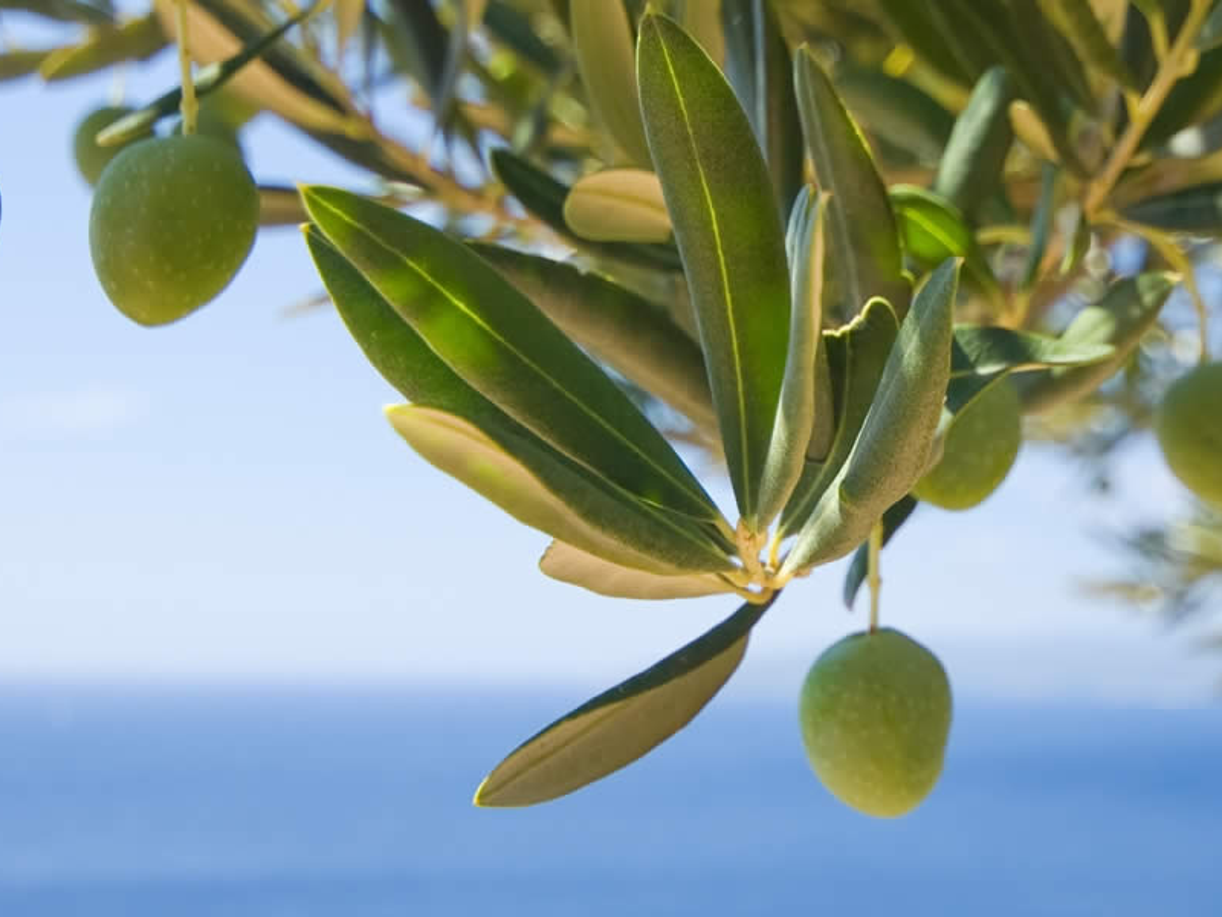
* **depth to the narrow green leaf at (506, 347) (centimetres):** 29.4
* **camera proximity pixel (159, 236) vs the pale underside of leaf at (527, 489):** pale underside of leaf at (527, 489)
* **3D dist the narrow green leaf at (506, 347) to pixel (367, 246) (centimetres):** 1.9
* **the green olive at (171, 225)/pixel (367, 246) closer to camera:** pixel (367, 246)
